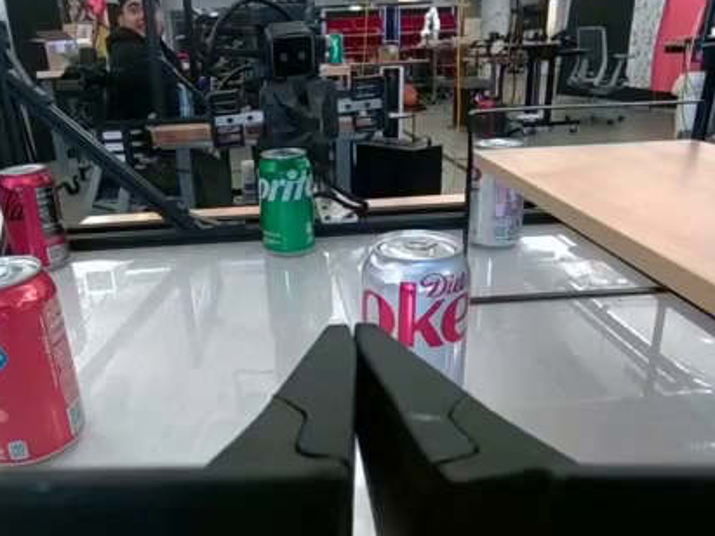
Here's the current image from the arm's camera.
Of the surface at (131, 375) and the surface at (533, 288), the one sitting further away is the surface at (533, 288).
Of the can @ (416, 307) and the surface at (72, 256), the one sitting further away is the surface at (72, 256).
Of the surface at (333, 230) and the surface at (312, 331), the one sitting further away is the surface at (333, 230).
Of the surface at (625, 251) and the surface at (407, 388), the one sitting further away is the surface at (625, 251).
The actual distance between the can @ (416, 307) and the surface at (72, 256) is close to 56 cm.
The surface at (533, 288) and the surface at (333, 230) sit about 29 cm from each other.
